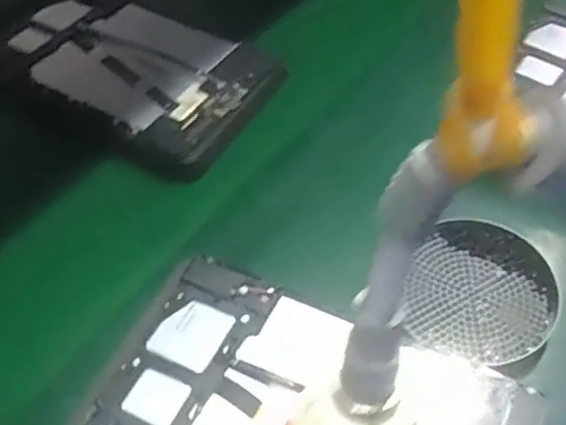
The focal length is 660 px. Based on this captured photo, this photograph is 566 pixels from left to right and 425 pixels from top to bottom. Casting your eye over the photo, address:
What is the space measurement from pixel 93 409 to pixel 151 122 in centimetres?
24.4

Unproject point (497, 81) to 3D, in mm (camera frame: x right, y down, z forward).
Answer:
(38, -23, 114)

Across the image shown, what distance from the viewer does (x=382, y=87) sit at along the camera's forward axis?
1.702 feet

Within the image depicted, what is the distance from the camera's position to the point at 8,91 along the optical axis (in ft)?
1.926

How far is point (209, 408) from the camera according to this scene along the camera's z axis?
387 millimetres

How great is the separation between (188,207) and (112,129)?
97mm

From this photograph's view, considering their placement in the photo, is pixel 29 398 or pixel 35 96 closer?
pixel 29 398

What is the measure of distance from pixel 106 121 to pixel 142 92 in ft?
0.138

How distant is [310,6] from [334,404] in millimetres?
528

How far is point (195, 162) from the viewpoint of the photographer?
0.521 meters

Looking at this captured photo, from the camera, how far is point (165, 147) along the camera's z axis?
528mm

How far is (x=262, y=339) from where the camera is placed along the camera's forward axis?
1.350ft

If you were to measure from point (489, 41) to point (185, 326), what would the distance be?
0.340 metres

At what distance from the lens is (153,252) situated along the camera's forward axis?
51.5cm

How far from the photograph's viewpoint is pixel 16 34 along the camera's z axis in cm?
62.5

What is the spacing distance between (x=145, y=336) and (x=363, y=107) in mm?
214

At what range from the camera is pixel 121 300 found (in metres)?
0.496

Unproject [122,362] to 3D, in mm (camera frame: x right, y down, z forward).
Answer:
(-96, 91, 412)

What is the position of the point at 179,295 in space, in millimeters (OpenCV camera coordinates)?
(-66, 54, 436)
